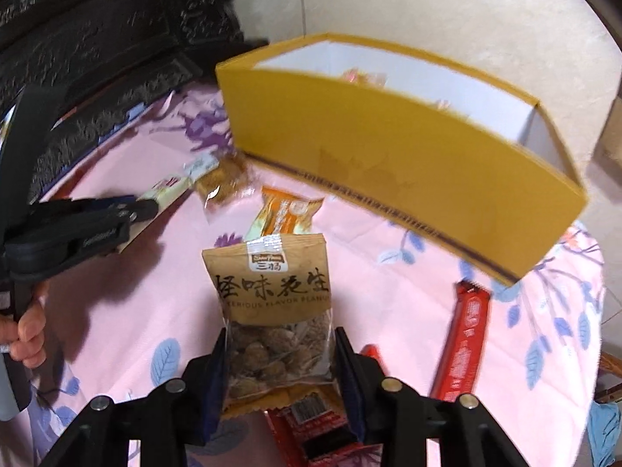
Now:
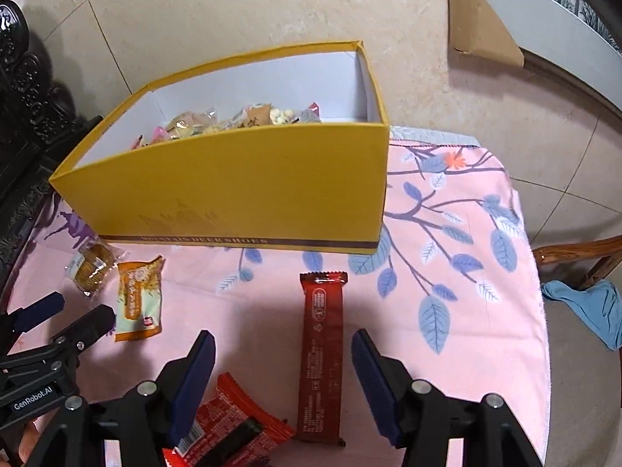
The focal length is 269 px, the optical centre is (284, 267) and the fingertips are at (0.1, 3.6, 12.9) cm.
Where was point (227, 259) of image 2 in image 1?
[390, 233]
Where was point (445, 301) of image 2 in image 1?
[543, 350]
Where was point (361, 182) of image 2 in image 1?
[537, 226]
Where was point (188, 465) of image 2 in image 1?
[297, 439]
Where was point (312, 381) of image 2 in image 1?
[453, 379]
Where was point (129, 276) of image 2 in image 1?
[281, 205]
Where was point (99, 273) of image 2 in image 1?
[232, 187]
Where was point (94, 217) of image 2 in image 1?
[248, 128]
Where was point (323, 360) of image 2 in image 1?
[467, 362]
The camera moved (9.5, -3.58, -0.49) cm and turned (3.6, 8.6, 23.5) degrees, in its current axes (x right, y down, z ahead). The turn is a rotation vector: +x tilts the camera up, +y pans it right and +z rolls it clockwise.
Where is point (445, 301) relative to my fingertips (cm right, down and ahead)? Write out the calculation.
Same point in image 1: (543, 350)
Lens distortion: too large to triangulate
Depth ~ 18.0 cm
Right of the camera ~ 12.4 cm
Down from the camera ~ 2.6 cm
Offset = (right, down, depth) - fingertips = (12.4, 2.6, 18.0) - (0.1, 3.6, 12.9) = (12.3, -1.0, 5.1) cm
Between the fingers? no
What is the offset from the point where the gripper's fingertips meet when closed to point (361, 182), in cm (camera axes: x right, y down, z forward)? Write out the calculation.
Same point in image 1: (537, 226)
Lens distortion: too large to triangulate
Depth ~ 15.0 cm
Right of the camera ~ 4.6 cm
Down from the camera ~ -5.0 cm
Offset = (right, down, depth) - fingertips = (4.6, -5.0, 15.0) - (0.1, 3.6, 12.9) = (4.5, -8.6, 2.1) cm
Between the fingers? no
